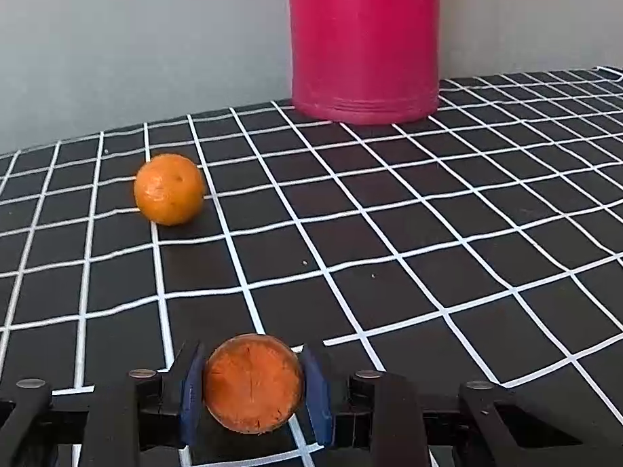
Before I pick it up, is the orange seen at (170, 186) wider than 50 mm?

No.

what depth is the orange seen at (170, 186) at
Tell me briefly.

About 263 mm.

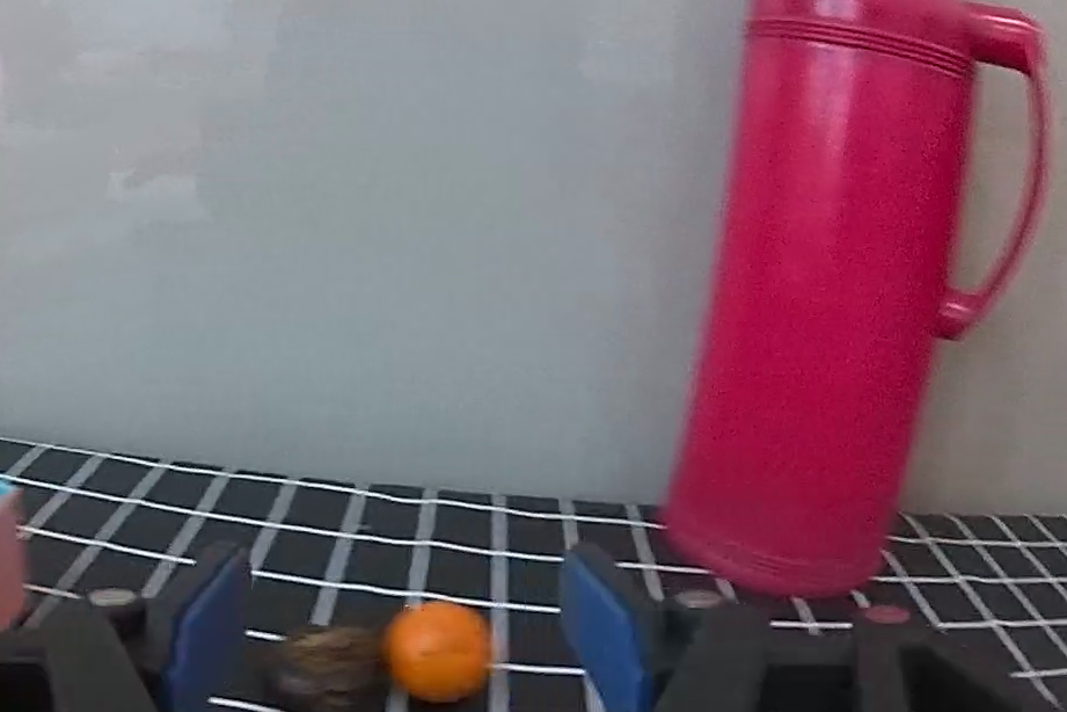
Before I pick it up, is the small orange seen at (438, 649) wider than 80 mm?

No.

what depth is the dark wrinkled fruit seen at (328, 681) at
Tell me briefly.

About 286 mm.

